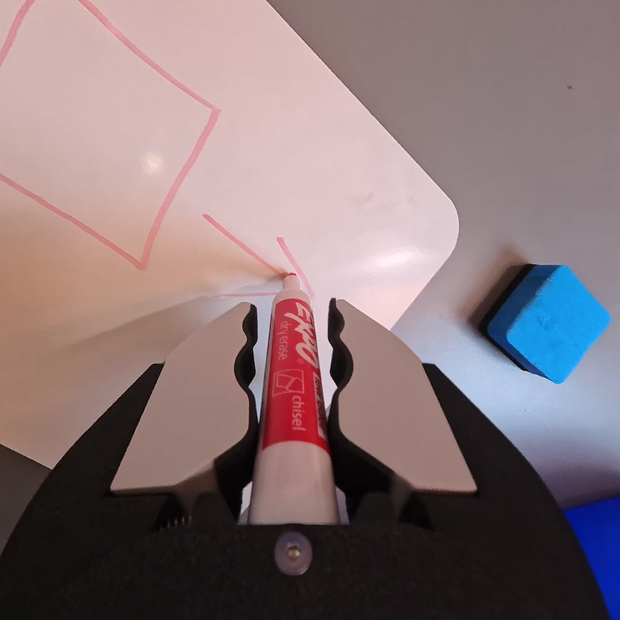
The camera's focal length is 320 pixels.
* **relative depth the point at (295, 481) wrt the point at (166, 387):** -2.0 centimetres.
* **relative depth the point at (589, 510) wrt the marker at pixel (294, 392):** 14.4 centimetres.
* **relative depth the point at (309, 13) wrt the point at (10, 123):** 2.2 centimetres.
